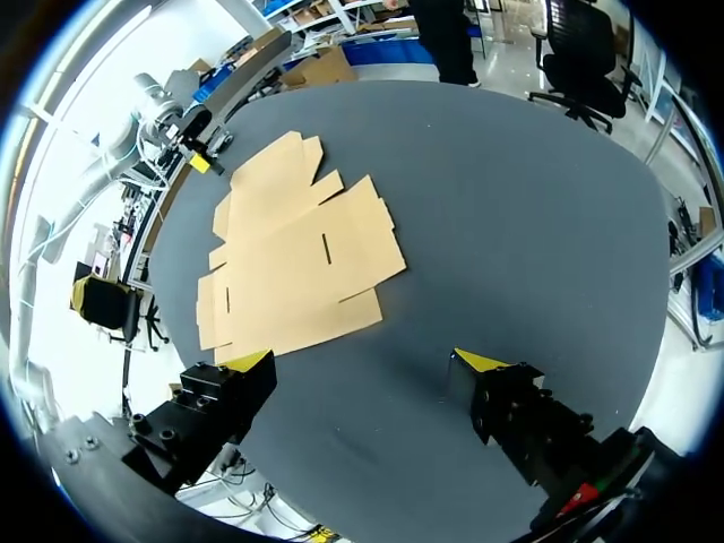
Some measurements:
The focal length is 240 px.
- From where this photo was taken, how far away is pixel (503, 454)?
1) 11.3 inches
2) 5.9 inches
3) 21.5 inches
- 2
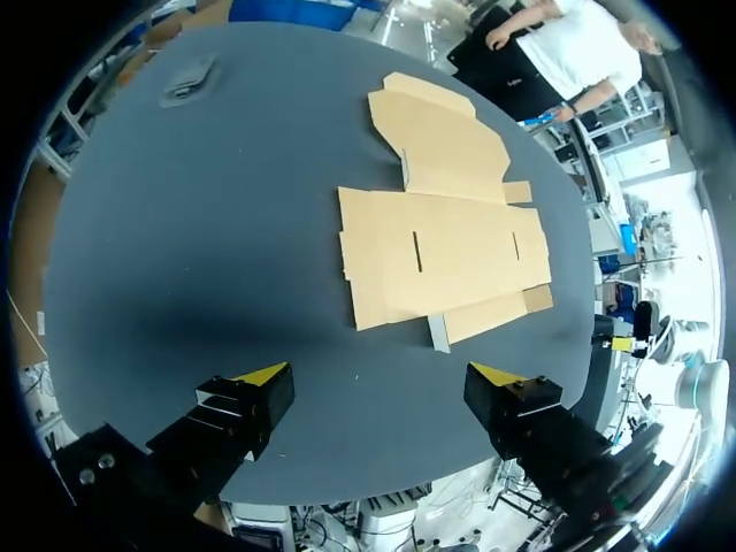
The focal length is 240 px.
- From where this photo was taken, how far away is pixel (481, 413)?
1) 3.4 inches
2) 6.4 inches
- 1
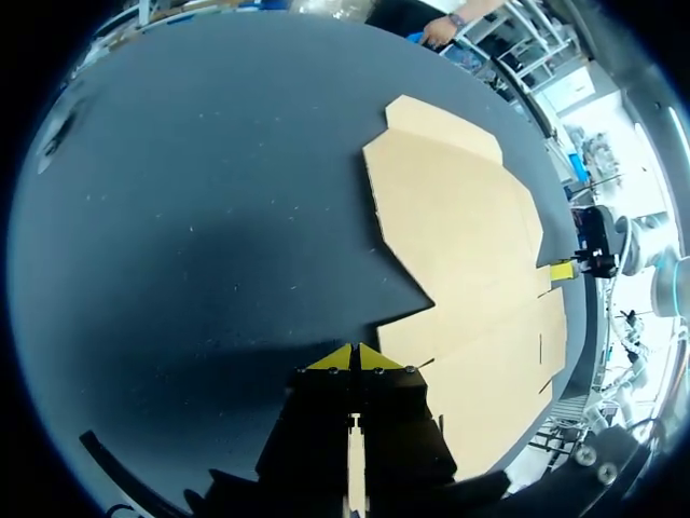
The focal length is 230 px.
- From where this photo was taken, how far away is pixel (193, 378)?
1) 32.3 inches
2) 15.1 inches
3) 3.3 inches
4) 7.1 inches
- 3
